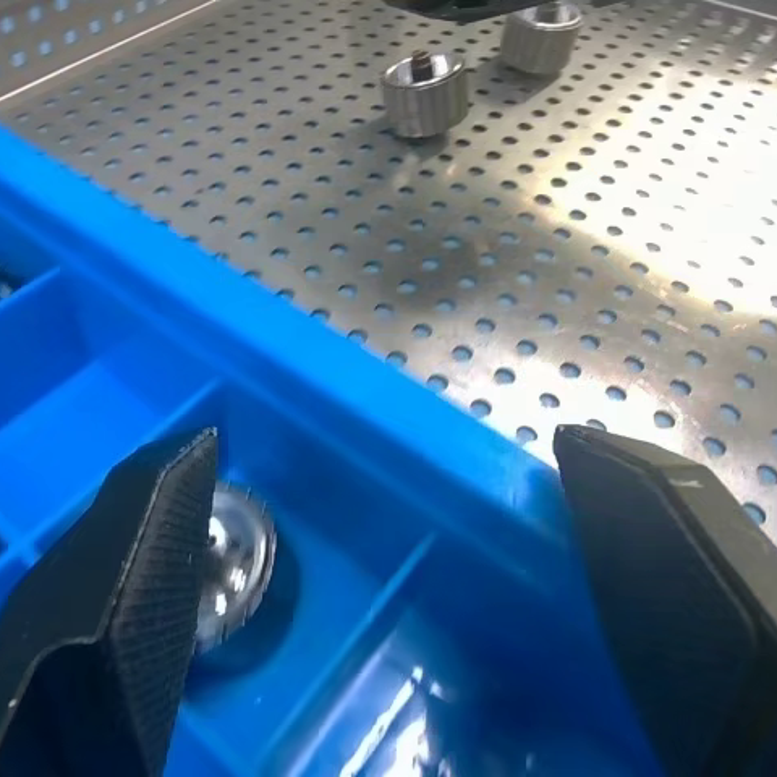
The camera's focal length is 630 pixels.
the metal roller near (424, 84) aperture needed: 3.5 cm.
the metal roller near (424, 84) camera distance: 25.0 cm.
